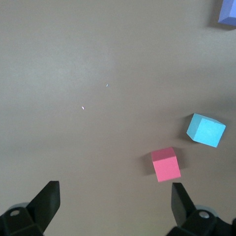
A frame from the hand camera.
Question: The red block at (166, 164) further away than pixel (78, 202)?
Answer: No.

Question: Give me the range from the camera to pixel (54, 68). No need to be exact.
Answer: The camera is 20 in from pixel (54, 68).

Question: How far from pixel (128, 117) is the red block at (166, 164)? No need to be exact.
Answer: Roughly 6 in in a straight line.

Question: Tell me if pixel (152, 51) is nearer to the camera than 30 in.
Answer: Yes.

